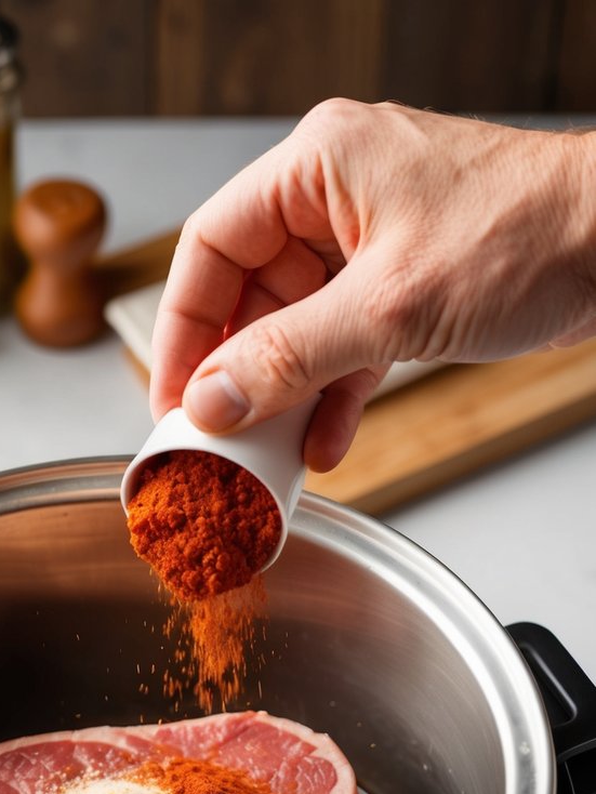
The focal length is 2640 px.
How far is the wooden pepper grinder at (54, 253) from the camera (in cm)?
99.2
